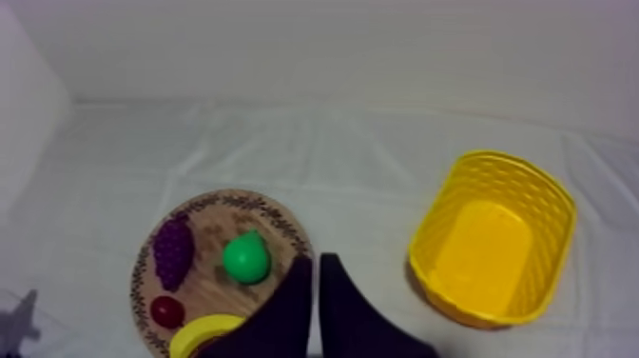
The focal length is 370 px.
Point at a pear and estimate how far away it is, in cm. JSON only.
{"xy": [245, 258], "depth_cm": 47.7}
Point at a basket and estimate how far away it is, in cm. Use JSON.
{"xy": [494, 155], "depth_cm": 44.8}
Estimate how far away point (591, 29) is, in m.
0.413
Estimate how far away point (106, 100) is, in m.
0.803
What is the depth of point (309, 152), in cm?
61.8
